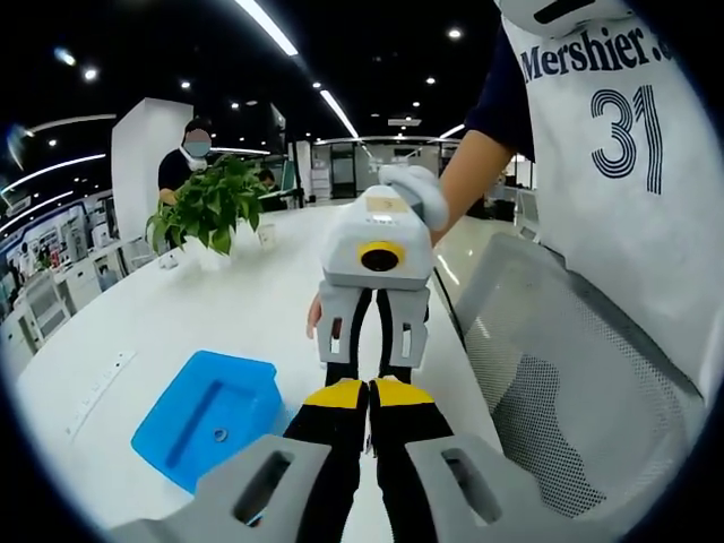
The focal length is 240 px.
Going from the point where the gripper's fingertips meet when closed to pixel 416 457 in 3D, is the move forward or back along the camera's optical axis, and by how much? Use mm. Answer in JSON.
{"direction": "back", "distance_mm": 68}

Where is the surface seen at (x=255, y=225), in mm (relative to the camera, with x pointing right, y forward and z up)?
(-328, 662, 143)

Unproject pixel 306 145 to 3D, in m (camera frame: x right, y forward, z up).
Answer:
(-1.329, 4.875, 2.972)

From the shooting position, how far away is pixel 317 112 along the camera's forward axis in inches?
158.79

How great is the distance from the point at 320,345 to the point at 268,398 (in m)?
0.110

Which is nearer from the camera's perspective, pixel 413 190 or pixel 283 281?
pixel 413 190

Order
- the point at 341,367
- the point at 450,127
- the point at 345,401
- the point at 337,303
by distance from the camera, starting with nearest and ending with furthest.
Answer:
1. the point at 345,401
2. the point at 341,367
3. the point at 337,303
4. the point at 450,127

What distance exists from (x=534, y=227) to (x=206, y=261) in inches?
90.65

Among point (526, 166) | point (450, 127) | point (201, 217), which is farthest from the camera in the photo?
point (450, 127)

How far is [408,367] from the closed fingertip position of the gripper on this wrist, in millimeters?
53

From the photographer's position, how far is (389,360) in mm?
162

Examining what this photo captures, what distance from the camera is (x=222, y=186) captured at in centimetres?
51.0

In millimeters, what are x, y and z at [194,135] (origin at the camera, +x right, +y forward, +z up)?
(-1079, 1038, 878)

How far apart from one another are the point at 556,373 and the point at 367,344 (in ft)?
0.868

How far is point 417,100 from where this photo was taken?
11.993ft

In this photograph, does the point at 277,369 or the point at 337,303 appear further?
the point at 277,369

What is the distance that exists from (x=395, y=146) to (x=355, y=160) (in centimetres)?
99.8

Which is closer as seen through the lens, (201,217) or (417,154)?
(201,217)

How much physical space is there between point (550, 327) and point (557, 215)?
13.6cm

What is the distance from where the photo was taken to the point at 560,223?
19.9cm

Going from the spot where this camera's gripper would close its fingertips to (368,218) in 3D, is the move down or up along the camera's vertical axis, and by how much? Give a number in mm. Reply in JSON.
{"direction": "up", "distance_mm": 91}

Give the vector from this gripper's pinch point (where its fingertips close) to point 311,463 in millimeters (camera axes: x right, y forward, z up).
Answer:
(-17, -69, 9)

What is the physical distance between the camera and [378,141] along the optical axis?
4986 mm

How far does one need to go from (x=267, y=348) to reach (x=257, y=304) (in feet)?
0.489

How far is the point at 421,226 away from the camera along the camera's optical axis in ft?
0.463

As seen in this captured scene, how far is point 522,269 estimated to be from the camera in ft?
0.905

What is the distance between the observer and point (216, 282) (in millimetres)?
559
